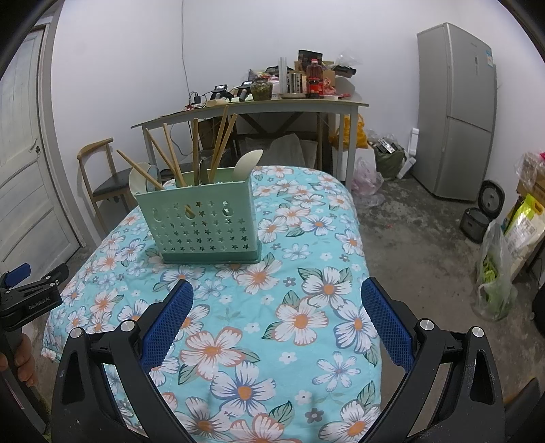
* **point (359, 150) distance to camera:** 61.3 inches
* **pixel of the floral-covered desk:** (306, 306)
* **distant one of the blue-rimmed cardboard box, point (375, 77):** not in view
* **green perforated utensil holder position in the image:** (204, 222)
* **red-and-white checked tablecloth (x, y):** not in frame
